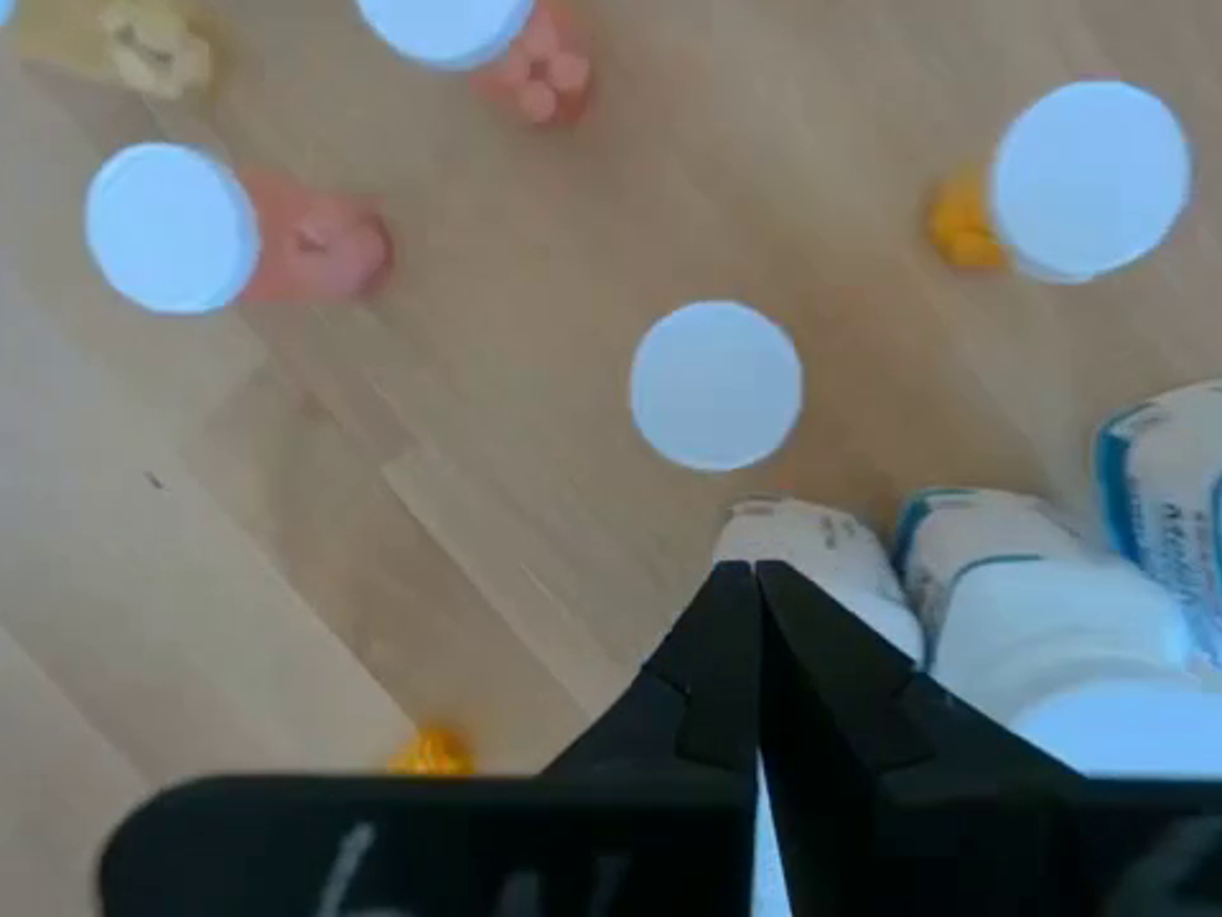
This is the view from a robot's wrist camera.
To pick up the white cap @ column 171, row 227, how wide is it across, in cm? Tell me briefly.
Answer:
The white cap @ column 171, row 227 is roughly 2.8 cm across.
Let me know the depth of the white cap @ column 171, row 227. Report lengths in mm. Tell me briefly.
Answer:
Measured from the camera, the white cap @ column 171, row 227 is 130 mm away.
